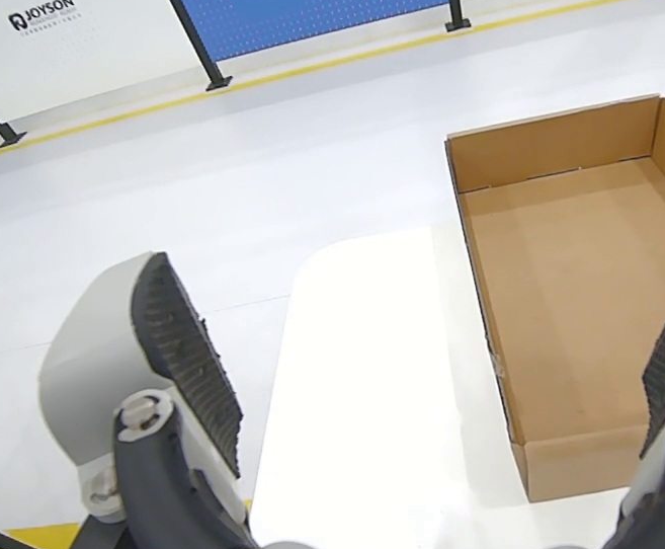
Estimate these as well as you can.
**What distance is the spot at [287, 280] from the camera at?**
1.58 m

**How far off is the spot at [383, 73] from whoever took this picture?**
2.47 m

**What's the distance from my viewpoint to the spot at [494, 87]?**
2.06 m

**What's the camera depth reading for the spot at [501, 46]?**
2.34 m

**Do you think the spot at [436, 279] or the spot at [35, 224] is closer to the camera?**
the spot at [436, 279]

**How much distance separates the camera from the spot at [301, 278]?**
0.47 m

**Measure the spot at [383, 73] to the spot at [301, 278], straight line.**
2.27 m

